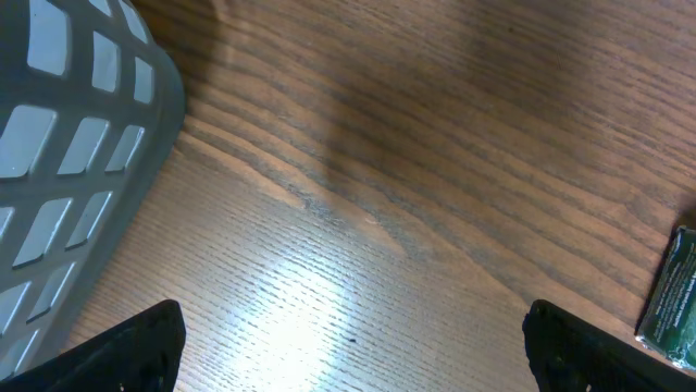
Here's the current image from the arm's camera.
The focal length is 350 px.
need to line the fingers up with the green pack seen at <666, 335>, which way, left or right? -> right
wrist camera vertical offset from the gripper axis to the green pack seen at <666, 335> -> down: 6.4 cm
4 cm forward along the gripper axis — would that still leave it short of the green pack seen at <666, 335>? (yes/no) -> yes
